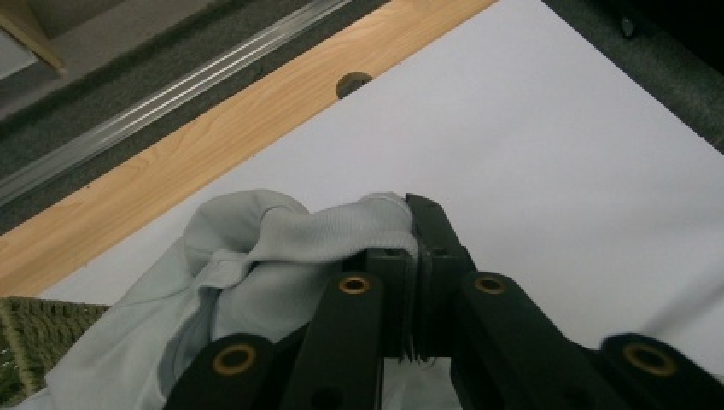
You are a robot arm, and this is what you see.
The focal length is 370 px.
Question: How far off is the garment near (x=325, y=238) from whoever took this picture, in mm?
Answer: Around 101 millimeters

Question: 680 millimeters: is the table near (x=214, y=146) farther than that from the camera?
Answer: No

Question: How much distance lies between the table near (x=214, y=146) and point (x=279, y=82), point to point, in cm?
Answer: Around 11.1 centimeters

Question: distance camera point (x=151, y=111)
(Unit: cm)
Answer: Around 114.9 centimeters

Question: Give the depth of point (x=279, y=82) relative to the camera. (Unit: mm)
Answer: Around 458 millimeters

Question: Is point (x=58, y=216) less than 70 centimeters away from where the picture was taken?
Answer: Yes

